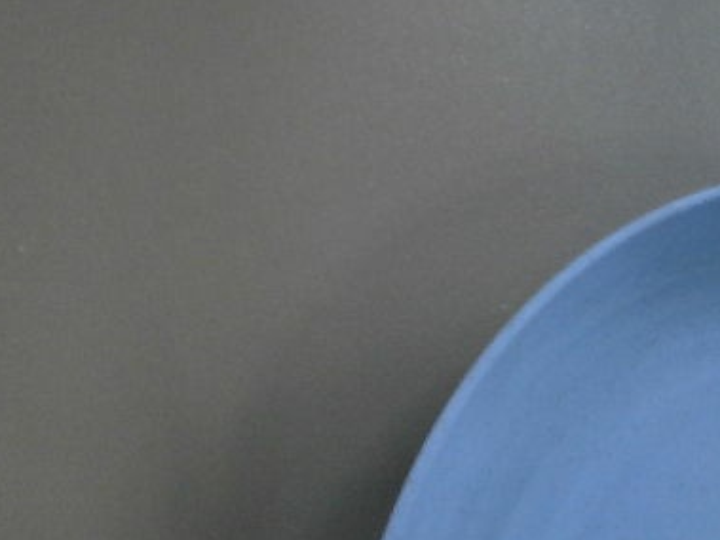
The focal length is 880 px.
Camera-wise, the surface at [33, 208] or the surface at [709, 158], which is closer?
surface at [33, 208]

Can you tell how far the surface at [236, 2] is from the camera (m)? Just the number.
0.193

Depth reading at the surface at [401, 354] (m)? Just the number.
0.187

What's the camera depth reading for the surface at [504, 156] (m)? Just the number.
0.201

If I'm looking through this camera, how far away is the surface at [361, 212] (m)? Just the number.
0.191

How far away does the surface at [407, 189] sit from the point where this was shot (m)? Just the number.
0.194

